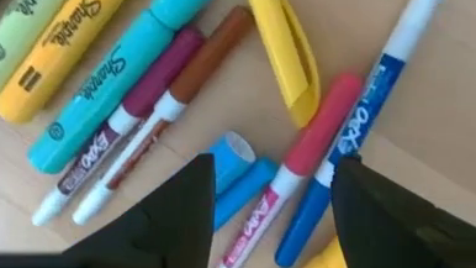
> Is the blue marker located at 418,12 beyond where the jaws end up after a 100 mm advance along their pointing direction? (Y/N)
N
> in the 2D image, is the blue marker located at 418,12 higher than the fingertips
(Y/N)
Y
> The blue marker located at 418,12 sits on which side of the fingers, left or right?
right
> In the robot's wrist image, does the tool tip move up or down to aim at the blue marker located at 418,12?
up
